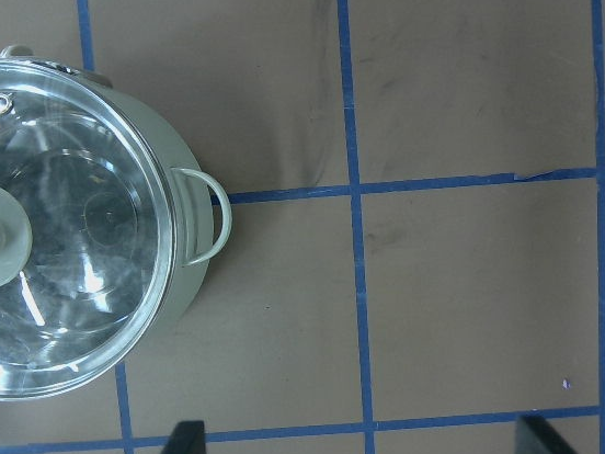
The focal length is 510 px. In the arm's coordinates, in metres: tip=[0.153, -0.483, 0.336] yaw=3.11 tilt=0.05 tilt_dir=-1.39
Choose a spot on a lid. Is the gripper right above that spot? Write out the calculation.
Lid: pixel (70, 230)
Going straight down, the gripper lands at: (335, 285)
Gap right in the image ≈ -0.194 m
Gap up in the image ≈ 0.060 m
Image right, in the arm's axes = (cos(yaw), sin(yaw)) = (cos(3.11), sin(3.11)) = (-1.000, 0.032)
Image up, in the arm's axes = (-sin(yaw), cos(yaw)) = (-0.032, -1.000)
Move = gap right * image right + gap up * image up = -0.194 * (-1.000, 0.032) + 0.060 * (-0.032, -1.000) = (0.192, -0.066) m
New position = tip + move = (0.153, -0.483) + (0.192, -0.066) = (0.345, -0.549) m
Distance to move = sqrt(0.192^2 + (-0.066)^2) = 0.203 m
Lined up (within 0.02 m)? 0.203 >= 0.02, so no
